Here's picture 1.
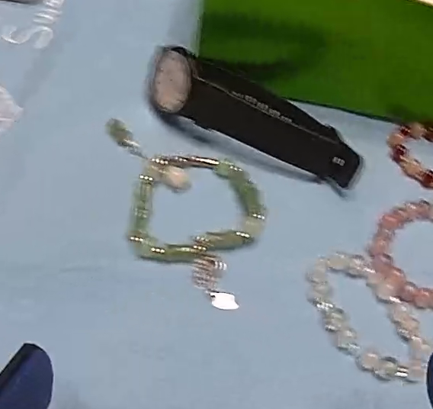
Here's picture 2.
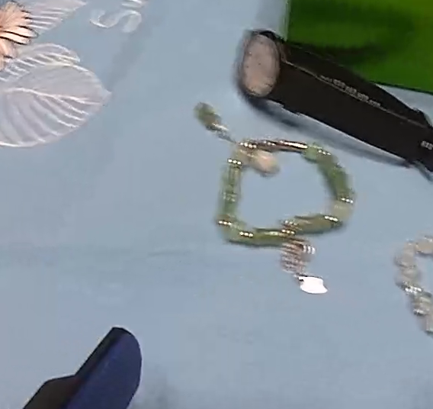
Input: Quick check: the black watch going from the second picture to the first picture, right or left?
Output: left
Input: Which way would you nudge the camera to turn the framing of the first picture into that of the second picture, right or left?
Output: left
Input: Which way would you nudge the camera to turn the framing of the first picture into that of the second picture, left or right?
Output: left
